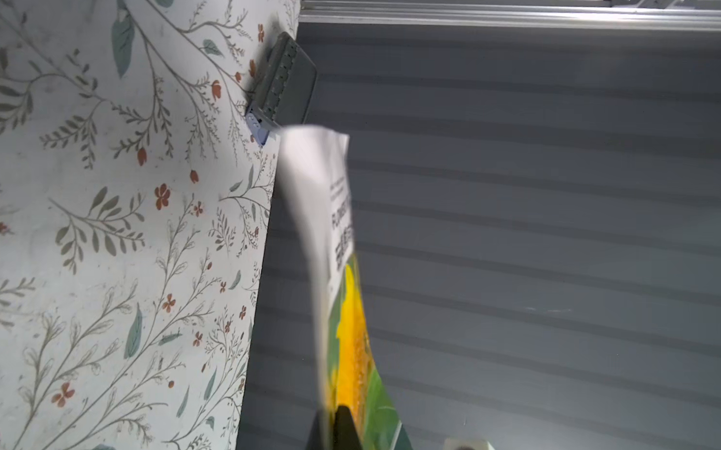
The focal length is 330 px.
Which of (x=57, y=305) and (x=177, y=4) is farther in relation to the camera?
(x=177, y=4)

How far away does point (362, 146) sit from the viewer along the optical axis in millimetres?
502

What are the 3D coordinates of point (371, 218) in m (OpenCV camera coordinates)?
(0.015, -0.008, 0.487)

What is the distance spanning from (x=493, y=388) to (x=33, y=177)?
502 millimetres

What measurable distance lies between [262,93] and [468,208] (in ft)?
1.016

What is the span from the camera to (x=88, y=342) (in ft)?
0.554

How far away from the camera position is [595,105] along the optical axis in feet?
1.574

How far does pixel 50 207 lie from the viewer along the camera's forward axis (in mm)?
142

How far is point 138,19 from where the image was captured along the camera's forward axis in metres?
0.183

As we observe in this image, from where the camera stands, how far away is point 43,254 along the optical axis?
0.459 ft

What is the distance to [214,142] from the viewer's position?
0.911ft

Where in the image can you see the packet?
(352,344)

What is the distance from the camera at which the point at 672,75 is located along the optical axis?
476 millimetres

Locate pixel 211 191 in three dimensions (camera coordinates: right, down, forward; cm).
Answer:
(-13.5, -2.8, 28.2)

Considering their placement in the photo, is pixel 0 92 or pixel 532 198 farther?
pixel 532 198

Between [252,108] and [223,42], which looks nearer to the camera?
[223,42]

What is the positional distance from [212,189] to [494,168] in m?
0.376

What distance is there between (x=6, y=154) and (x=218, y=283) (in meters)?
0.207
